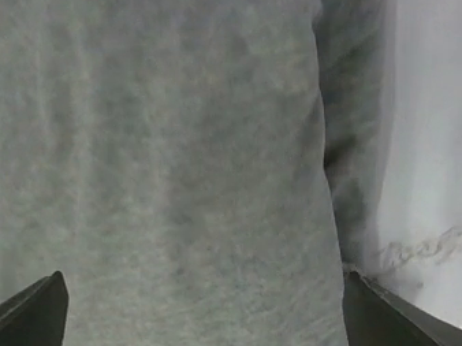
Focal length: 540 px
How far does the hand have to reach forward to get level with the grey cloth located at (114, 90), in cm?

7.4 centimeters.

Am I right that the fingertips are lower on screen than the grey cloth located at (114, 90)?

Yes.

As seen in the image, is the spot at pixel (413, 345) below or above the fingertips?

Below.

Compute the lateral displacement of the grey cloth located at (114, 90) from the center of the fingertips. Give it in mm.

31 millimeters to the left.

